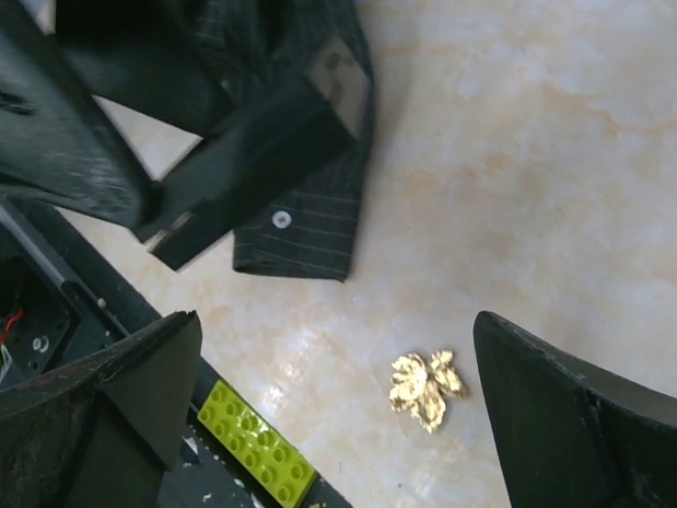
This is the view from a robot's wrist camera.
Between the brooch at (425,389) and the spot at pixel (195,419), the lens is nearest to the brooch at (425,389).
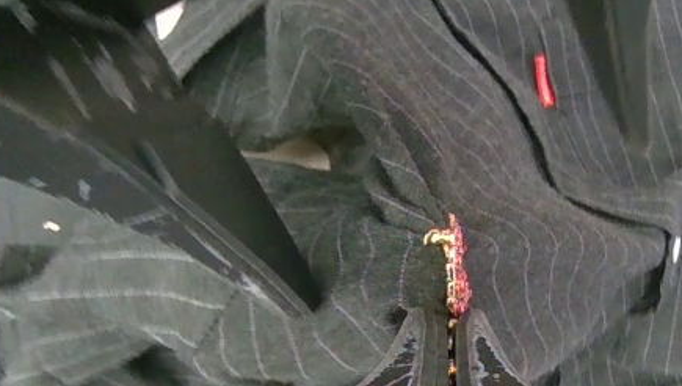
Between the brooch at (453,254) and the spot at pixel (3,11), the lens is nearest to the spot at pixel (3,11).
